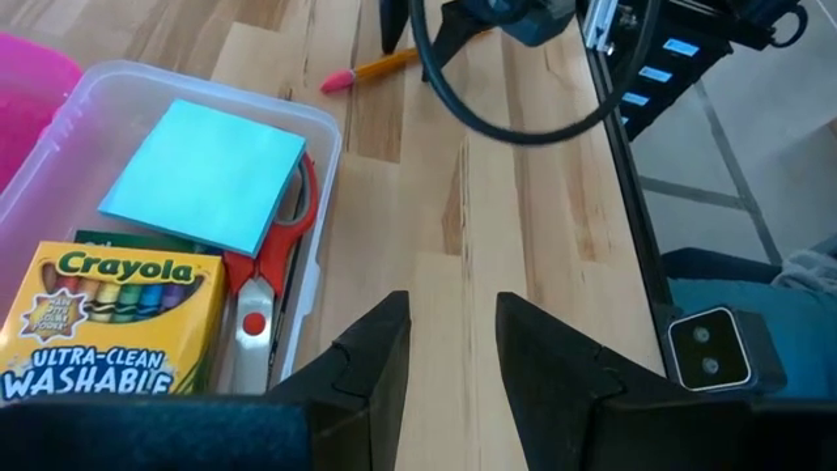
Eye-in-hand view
Along the approach axis, how far is the red-handled scissors near (268, 262) ahead of the jaws? No need to be exact. Don't use digits.
Nine centimetres.

Along the approach axis, how far is the light-blue notepad near (209, 177) ahead of the jaws? No need to be exact. Don't use digits.
Eleven centimetres.

Along the approach axis, how far is the yellow-green crayon box near (105, 321) ahead of the jaws? No need to be exact. Don't use digits.
Five centimetres.

How far to the left or right of where the gripper is pointing is the light-blue notepad near (209, 177)? No need to be exact. Don't use digits.
Left by twelve centimetres.

up or down in the picture so the gripper points at the light-blue notepad near (209, 177)
Up.

Gripper needs to face the yellow-green crayon box near (105, 321). What's the shift across and up/down? No need to be exact. Don't use digits.
Left by thirteen centimetres / down by three centimetres.

Q: lateral offset of the red-handled scissors near (268, 262) from the end effector's fingertips. No need to be exact. Don't use digits.
Left by nine centimetres.

